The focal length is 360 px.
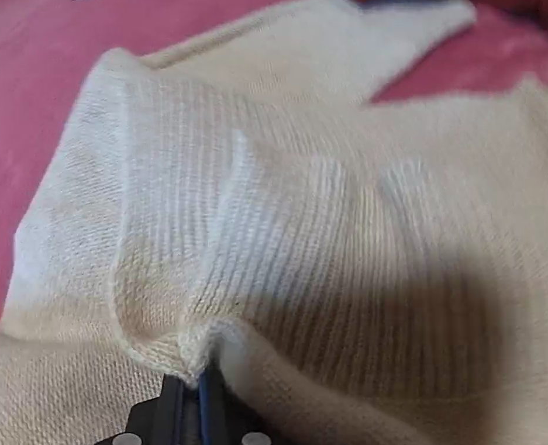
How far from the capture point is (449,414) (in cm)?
9.9

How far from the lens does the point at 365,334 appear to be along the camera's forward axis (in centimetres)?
11.4

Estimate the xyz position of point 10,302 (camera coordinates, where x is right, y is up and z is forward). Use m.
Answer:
(-0.121, -0.035, 0.133)

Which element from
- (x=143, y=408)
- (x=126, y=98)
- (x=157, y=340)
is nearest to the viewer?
(x=143, y=408)

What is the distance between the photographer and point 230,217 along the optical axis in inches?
5.01

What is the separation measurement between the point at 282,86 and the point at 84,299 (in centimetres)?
15.2

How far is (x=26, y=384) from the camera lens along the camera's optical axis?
3.88 inches

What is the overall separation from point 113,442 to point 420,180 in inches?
5.41

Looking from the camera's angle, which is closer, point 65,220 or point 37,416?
point 37,416

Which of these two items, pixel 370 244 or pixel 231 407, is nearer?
pixel 231 407

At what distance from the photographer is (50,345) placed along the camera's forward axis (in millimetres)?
116

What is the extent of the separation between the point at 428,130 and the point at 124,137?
14.3cm

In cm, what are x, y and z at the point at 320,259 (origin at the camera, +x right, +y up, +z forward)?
(1.6, -1.2, 12.2)

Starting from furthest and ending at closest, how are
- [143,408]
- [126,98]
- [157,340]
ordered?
[126,98], [157,340], [143,408]

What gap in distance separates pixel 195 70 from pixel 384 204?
5.76 inches

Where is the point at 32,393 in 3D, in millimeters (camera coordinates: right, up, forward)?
(-84, -60, 96)

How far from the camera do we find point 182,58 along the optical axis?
220 mm

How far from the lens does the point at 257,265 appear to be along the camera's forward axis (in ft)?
0.393

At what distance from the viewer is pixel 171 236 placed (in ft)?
0.425

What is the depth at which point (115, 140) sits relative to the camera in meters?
0.149

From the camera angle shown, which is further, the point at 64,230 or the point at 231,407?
the point at 64,230

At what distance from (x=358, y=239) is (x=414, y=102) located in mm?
100

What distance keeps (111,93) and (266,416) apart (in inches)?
6.30
